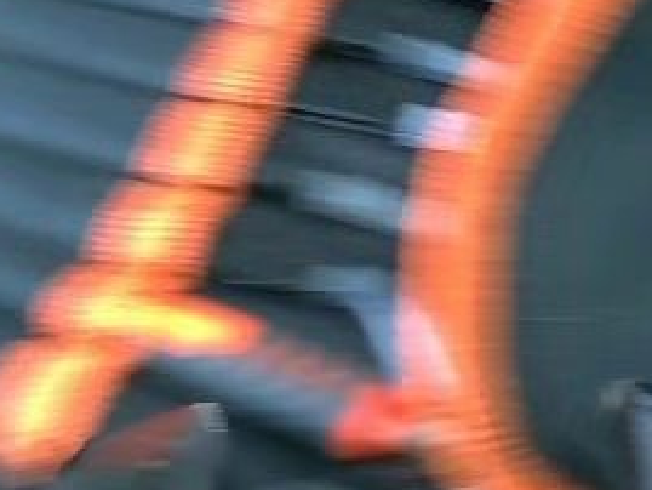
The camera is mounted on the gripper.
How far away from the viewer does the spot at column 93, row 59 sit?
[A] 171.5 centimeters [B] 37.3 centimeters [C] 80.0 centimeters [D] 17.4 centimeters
D
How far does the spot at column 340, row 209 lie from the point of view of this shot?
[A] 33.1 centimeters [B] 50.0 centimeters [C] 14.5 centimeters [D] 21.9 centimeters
C
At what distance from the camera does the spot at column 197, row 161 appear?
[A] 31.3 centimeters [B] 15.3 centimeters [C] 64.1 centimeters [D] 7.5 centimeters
B
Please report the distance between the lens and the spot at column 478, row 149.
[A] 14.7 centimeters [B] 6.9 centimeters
A
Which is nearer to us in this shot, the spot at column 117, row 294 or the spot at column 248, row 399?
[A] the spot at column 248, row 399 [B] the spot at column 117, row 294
A
